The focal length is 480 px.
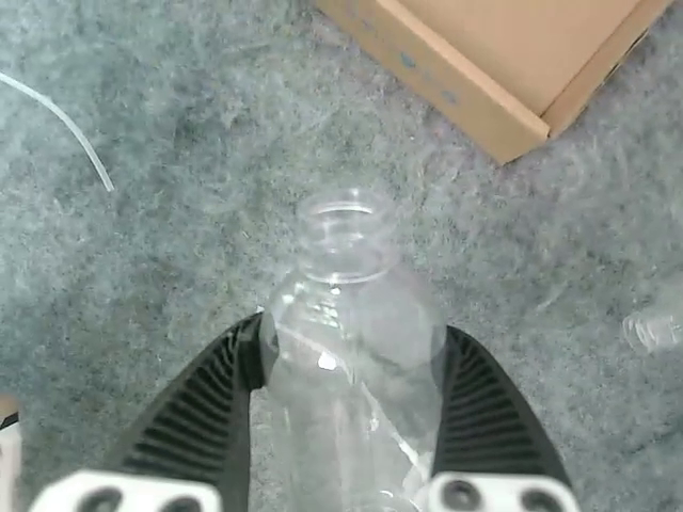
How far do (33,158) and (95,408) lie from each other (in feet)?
0.42

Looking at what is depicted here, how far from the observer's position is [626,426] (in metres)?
0.23

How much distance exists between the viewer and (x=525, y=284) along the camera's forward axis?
237 mm

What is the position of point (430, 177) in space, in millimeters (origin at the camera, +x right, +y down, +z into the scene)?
(39, -39, 239)

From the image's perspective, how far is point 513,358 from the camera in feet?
0.77

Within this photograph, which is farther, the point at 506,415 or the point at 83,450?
the point at 83,450

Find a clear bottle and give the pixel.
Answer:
(348, 288)

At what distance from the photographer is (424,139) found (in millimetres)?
240

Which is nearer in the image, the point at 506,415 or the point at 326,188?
the point at 506,415

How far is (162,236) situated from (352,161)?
10.2cm

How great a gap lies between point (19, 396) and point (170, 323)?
85 millimetres

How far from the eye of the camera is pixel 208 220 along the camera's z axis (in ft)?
0.79

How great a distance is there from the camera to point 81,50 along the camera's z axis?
244mm

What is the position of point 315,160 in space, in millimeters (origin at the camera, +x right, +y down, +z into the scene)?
(-18, -48, 241)

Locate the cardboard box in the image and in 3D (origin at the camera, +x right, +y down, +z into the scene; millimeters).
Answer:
(502, 64), at (75, -96, 240)

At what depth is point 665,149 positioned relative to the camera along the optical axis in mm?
238

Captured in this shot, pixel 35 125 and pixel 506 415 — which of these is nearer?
pixel 506 415

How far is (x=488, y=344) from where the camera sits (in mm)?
236

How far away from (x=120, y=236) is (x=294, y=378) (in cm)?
16.6
